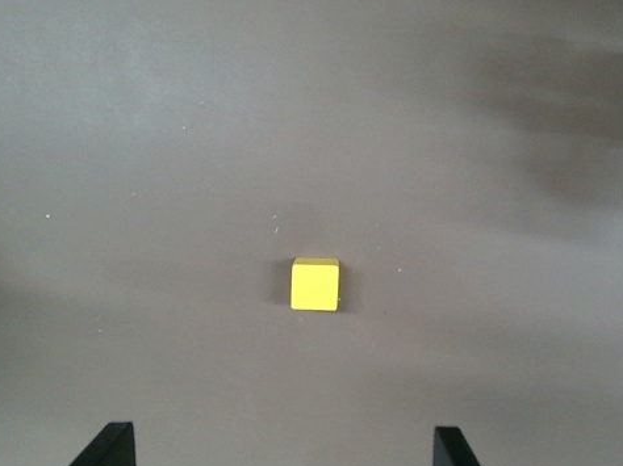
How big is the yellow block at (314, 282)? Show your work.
Physical size ≈ 5.4 cm
Edge pixels: (314, 259), (314, 310)
Size in the image = 310 - 259 = 51 px
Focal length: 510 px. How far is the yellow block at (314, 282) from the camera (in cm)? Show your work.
Distance = focal length · physical size / size in the image = 510 · 5.4 / 51 = 54.0 cm
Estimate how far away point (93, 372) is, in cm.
60.7
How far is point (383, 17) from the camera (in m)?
0.542
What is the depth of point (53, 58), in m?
0.555
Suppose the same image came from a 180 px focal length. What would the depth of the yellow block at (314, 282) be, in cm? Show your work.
Distance = focal length · physical size / size in the image = 180 · 5.4 / 51 = 19.1 cm
